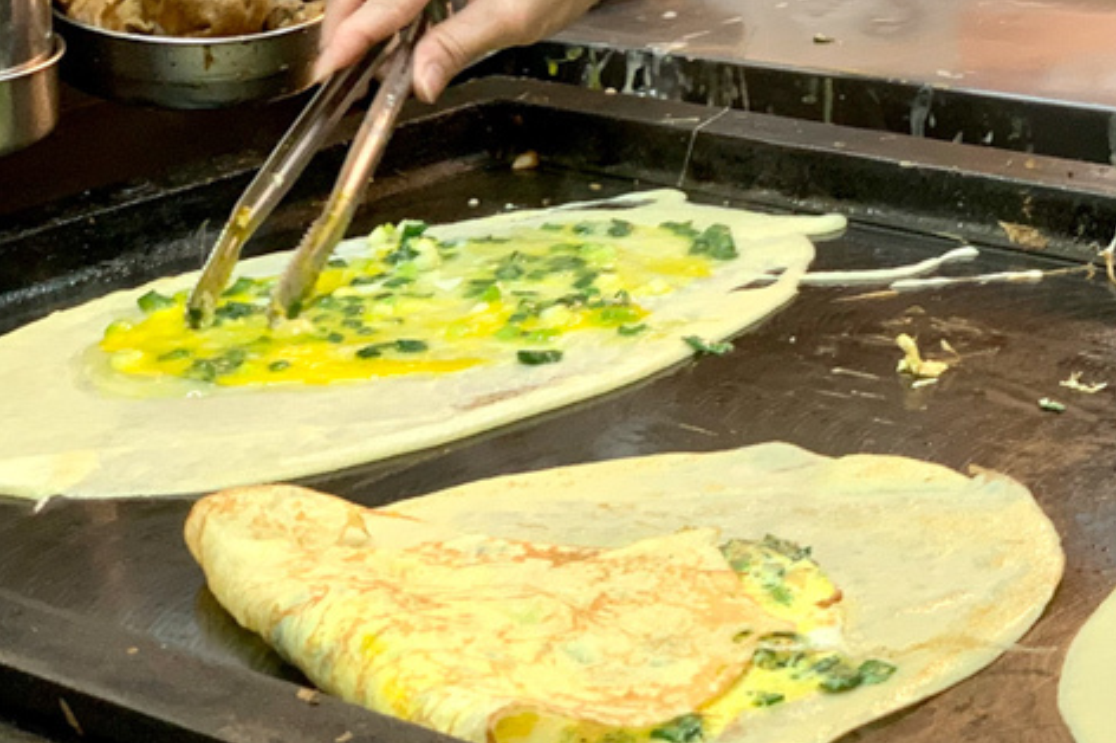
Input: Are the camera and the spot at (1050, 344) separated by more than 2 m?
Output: no
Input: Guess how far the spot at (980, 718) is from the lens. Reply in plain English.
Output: By my estimate, the spot at (980, 718) is 1.08 m from the camera.
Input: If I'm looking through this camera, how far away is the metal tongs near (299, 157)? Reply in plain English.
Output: The metal tongs near (299, 157) have a depth from the camera of 1.38 m.
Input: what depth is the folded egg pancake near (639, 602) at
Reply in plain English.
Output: The distance from the camera to the folded egg pancake near (639, 602) is 1.14 m.
